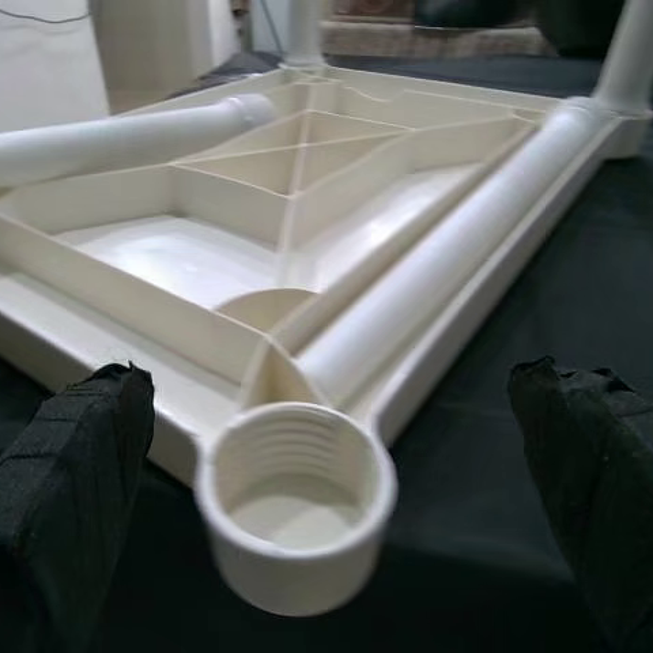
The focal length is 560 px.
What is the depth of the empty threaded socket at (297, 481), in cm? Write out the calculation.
Real size ≈ 5.8 cm
Edge pixels: (256, 605), (323, 405)
Apparent size = √((323 - 256)² + (605 - 405)²) = 211 px
Depth = focal length · real size / apparent size = 560 · 5.8 / 211 = 15.4 cm
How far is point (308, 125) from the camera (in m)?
0.484
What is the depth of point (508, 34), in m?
1.108
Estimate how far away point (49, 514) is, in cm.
6.4
